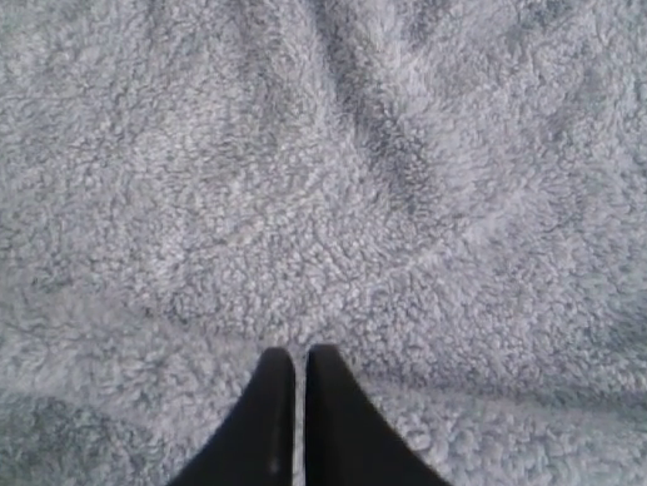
larger camera distance the spot at (622,133) or the spot at (310,422)	the spot at (622,133)
d(the spot at (310,422), the spot at (622,133))	5 inches
Distance (the spot at (633,471), the spot at (333,123))	5 inches
the spot at (353,89) z-depth	7 inches
the spot at (633,471) range from camera	6 inches
sensor-to-spot at (333,123) distance	7 inches
